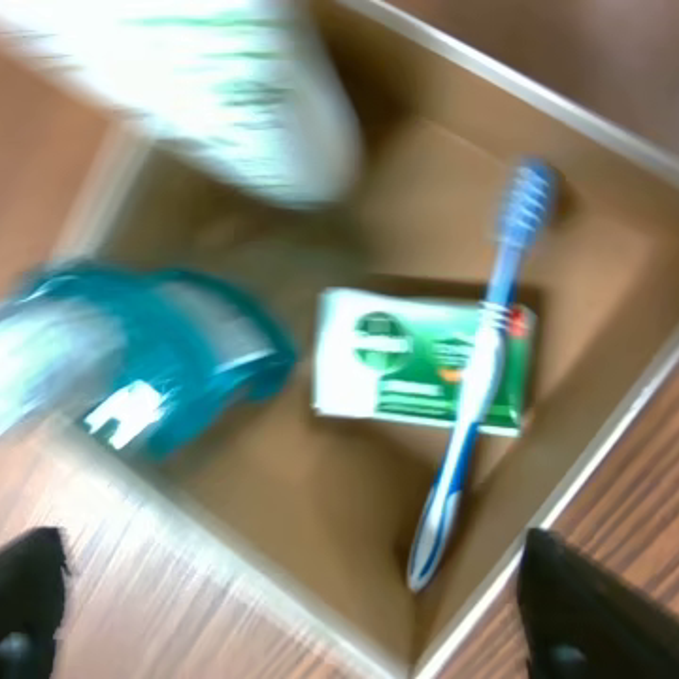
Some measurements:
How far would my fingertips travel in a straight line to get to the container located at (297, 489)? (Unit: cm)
21.6

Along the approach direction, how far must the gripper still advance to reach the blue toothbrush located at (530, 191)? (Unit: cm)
17.5

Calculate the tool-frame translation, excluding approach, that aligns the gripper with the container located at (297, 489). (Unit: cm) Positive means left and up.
[-0.2, -13.0]

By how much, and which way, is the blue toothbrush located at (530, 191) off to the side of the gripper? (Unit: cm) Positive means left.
-9.5

